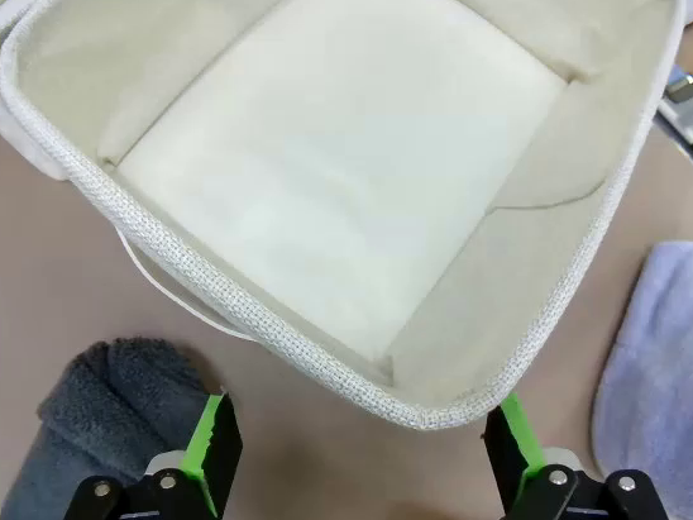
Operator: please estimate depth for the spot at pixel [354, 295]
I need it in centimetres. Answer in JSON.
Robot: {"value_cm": 25.4}
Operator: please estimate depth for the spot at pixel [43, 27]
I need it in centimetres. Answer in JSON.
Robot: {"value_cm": 13.5}
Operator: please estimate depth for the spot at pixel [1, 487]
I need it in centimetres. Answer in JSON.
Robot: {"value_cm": 20.5}
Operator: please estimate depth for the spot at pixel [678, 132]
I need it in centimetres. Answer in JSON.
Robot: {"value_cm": 130.1}
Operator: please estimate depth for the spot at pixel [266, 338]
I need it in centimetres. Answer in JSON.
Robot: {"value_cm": 11.6}
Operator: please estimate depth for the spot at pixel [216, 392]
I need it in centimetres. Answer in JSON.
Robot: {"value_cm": 23.7}
